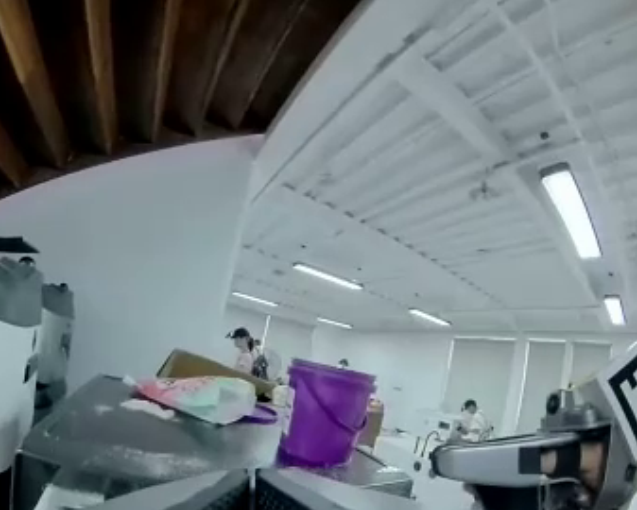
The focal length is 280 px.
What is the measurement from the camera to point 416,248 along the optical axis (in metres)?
3.17

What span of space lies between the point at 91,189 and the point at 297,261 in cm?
287.2

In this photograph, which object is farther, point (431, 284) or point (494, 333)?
point (494, 333)

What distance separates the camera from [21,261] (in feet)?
1.38

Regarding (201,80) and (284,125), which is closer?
(201,80)

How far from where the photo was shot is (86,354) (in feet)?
3.53

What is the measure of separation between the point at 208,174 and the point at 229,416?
5.121 feet

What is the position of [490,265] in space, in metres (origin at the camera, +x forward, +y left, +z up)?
(3.088, -1.872, -0.043)

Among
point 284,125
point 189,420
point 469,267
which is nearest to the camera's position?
point 189,420

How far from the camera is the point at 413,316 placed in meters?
5.12

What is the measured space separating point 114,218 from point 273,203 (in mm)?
1642

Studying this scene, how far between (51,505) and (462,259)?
353.2 cm

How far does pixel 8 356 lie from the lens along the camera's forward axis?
0.29m

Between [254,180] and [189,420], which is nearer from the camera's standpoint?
[189,420]

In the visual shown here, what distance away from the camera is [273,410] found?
26.11 inches

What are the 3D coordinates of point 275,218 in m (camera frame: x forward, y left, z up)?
(3.068, 0.447, 0.398)

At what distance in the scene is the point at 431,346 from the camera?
5514 millimetres

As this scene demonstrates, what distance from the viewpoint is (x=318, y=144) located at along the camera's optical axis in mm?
1910

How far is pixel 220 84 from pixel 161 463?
176.6 cm

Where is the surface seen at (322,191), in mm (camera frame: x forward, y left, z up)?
(2608, -41, 556)

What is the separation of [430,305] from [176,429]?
4684 millimetres

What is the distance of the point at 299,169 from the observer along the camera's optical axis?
2.37 metres

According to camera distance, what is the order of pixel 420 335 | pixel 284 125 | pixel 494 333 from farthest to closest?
pixel 420 335 → pixel 494 333 → pixel 284 125
